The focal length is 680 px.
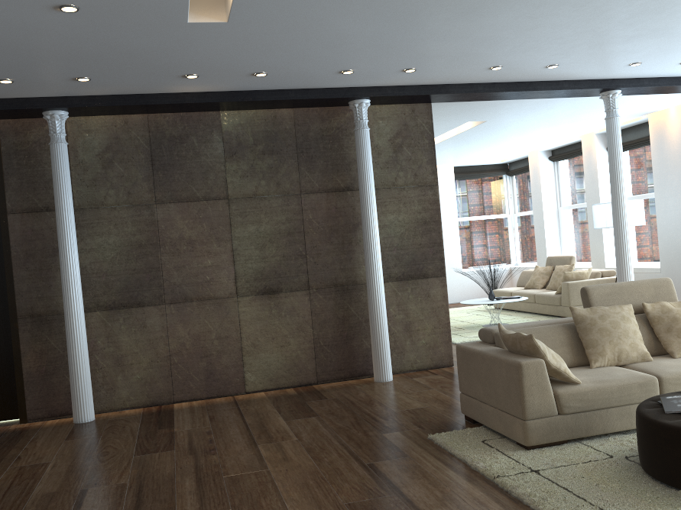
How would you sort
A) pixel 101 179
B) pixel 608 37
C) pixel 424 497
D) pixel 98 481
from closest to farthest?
pixel 424 497 → pixel 98 481 → pixel 608 37 → pixel 101 179

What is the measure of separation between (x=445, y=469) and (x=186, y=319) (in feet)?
11.5

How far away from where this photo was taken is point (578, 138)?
12.3 meters

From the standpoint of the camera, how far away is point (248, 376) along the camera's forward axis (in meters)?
6.91

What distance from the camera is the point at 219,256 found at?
22.5 feet

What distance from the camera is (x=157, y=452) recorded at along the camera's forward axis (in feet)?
16.5

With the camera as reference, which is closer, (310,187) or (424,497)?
(424,497)

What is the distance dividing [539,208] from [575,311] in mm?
9063

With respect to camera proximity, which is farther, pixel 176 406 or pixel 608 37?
pixel 176 406

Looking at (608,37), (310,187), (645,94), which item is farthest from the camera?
(645,94)

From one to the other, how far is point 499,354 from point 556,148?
9.74m

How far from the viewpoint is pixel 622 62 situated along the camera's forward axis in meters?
6.77

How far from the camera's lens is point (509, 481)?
3.79 metres

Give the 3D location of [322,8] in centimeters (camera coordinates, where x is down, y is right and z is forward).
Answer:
(-164, -12, 450)

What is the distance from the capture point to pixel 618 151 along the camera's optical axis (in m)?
7.65

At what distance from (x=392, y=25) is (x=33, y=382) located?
4632 mm

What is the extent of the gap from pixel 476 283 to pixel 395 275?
796cm

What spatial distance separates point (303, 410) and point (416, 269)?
2.17 metres

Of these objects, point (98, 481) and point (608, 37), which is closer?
point (98, 481)

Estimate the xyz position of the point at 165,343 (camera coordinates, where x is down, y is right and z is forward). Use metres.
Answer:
(0.88, -1.74, 6.71)

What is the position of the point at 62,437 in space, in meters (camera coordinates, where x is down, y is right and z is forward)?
(1.56, -2.38, 5.75)

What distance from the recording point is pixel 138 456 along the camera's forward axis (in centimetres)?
495

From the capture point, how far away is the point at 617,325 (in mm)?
4962
